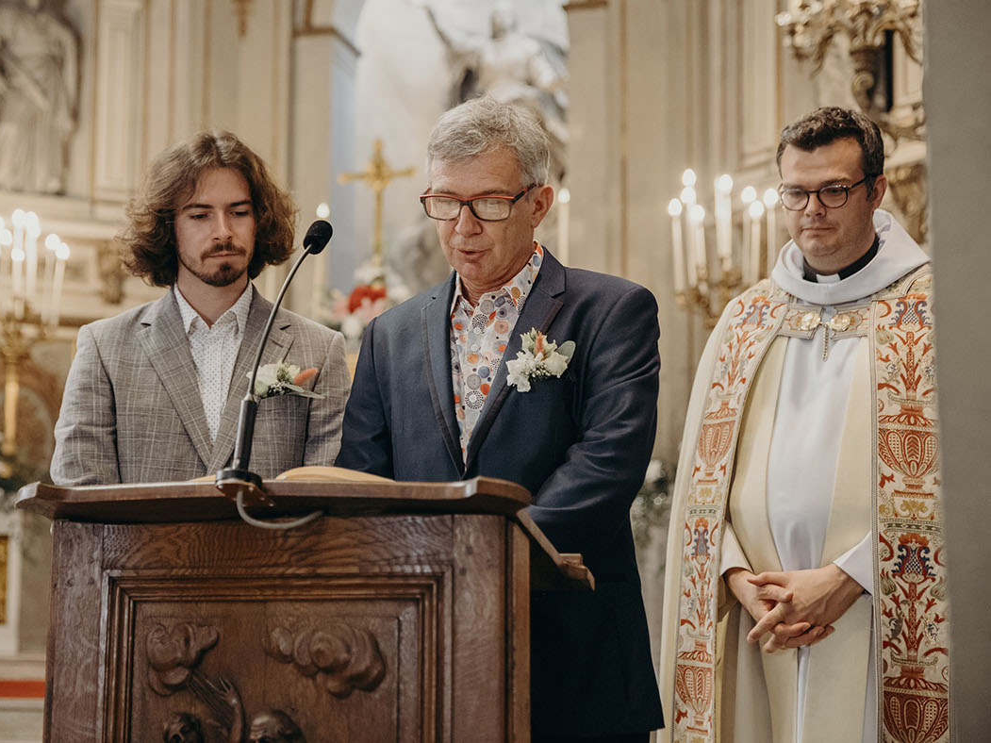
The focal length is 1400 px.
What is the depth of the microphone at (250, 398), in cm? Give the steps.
Edge pixels: (323, 220), (236, 485)
True span parallel to the image plane ≈ 37.0 cm
Span in the image = √((323 - 236)² + (485 - 220)²) = 279 px
Distance from the camera = focal length · true span / span in the image = 1400 · 37.0 / 279 = 185.7 cm
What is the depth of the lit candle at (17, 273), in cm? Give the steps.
Edge pixels: (14, 243), (14, 297)
True span parallel to the image plane ≈ 26.7 cm
Span in the image = 297 - 243 = 54 px
Distance from the camera = focal length · true span / span in the image = 1400 · 26.7 / 54 = 692.2 cm
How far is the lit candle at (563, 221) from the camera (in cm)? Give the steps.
Edge pixels: (563, 187), (561, 261)
True span parallel to the image plane ≈ 33.8 cm
Span in the image = √((563 - 561)² + (261 - 187)²) = 74 px
Distance from the camera = focal length · true span / span in the image = 1400 · 33.8 / 74 = 639.5 cm
